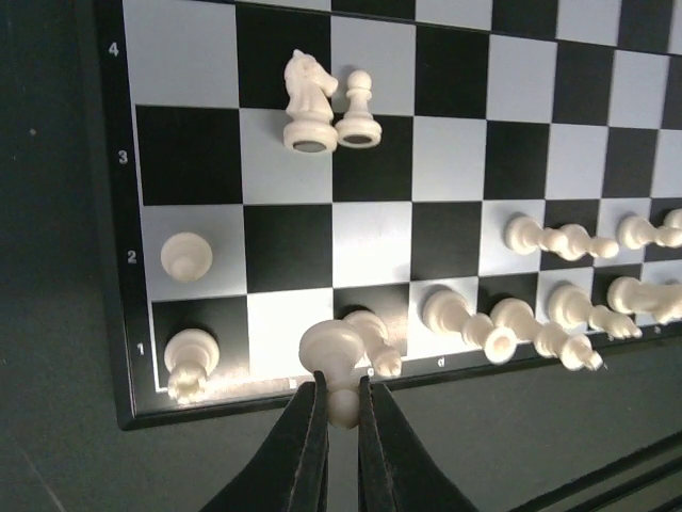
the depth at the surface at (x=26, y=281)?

About 141 millimetres from the camera.

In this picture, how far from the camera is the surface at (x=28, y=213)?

Somewhere near 138 millimetres.

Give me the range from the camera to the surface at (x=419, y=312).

Estimated at 170 millimetres.

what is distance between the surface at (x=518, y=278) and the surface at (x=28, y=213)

They're about 188 millimetres apart.

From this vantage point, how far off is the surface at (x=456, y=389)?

It's 201 millimetres away.

